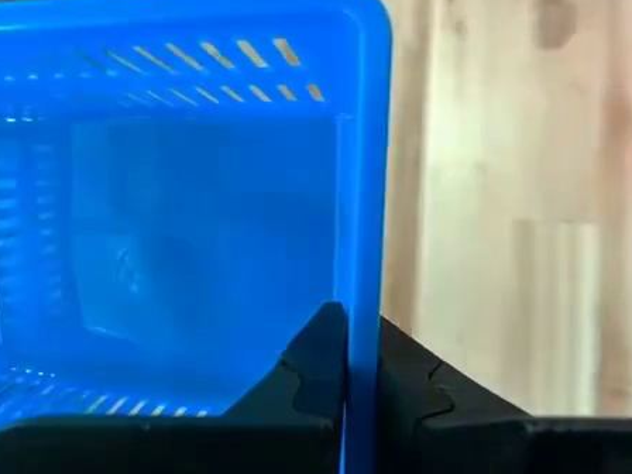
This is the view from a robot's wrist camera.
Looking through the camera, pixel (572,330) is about 233 millimeters away.
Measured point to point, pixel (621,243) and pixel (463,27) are 143 millimeters apart.
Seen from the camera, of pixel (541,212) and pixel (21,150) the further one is pixel (541,212).
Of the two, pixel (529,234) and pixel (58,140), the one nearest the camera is pixel (58,140).
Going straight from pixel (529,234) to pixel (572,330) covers 53 millimeters.
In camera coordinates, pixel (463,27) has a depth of 257 millimeters.
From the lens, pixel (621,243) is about 231 millimeters away.
